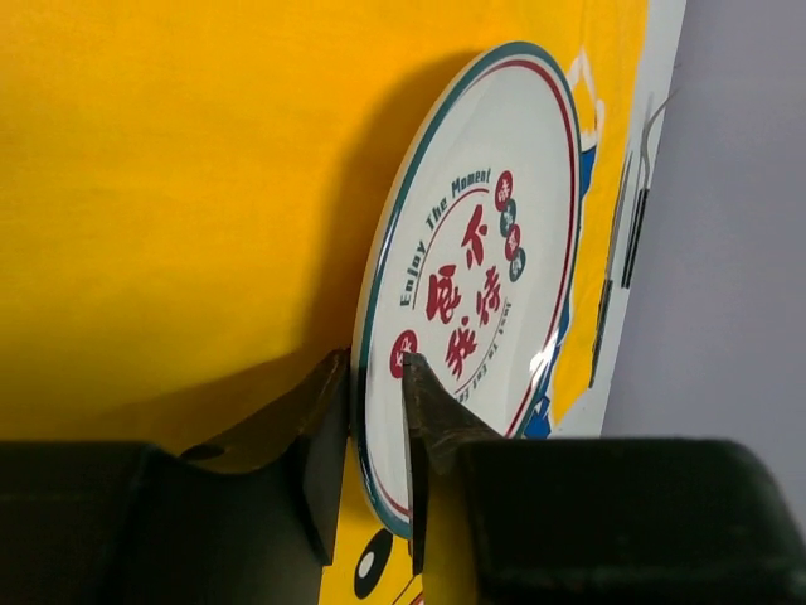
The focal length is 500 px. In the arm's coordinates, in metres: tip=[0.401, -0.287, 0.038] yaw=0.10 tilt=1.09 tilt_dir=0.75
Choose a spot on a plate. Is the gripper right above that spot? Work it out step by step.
Plate: pixel (469, 276)
Where the gripper would land: (353, 356)
Error right in the picture ≈ 0.081 m
Error up in the picture ≈ 0.007 m
Picture right, in the arm's axes = (cos(yaw), sin(yaw)) = (cos(0.10), sin(0.10)) = (0.995, 0.100)
Picture up, in the arm's axes = (-sin(yaw), cos(yaw)) = (-0.100, 0.995)
Move = error right · picture right + error up · picture up = 0.081 · (0.995, 0.100) + 0.007 · (-0.100, 0.995) = (0.080, 0.015) m
Target = tip + move = (0.401, -0.287) + (0.080, 0.015) = (0.481, -0.272) m
Distance to move = √(0.080² + 0.015²) = 0.081 m
Lined up (within 0.02 m)? 0.081 ≥ 0.02, so no
